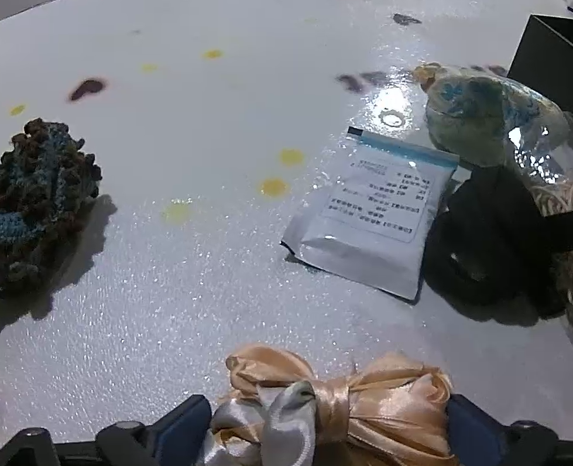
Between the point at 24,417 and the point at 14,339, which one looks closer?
the point at 24,417

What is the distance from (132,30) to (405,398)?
39.5 cm

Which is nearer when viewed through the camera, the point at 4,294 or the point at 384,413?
the point at 384,413

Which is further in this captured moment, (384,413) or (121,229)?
(121,229)

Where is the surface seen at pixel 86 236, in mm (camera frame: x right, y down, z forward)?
(-109, -1, 221)

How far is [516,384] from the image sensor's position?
6.75 inches

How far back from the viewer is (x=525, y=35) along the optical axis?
0.941ft

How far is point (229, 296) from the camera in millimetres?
199

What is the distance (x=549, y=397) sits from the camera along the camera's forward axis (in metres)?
0.167

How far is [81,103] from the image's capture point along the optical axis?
297 mm

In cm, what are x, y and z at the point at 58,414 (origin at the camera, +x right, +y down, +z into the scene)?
(-10.3, 7.5, 16.2)

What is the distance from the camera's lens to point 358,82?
309 millimetres

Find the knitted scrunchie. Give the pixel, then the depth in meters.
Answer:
(21,211), 0.185 meters

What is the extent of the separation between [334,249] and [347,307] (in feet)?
0.099

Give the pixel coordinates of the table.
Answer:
[212, 108]

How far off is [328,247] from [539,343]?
0.117 meters

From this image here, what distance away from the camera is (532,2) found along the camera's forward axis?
48.9 centimetres

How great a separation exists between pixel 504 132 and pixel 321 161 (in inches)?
4.22

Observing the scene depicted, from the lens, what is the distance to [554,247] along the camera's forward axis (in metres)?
0.169

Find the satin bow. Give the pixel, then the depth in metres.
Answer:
[338, 427], 0.130 metres
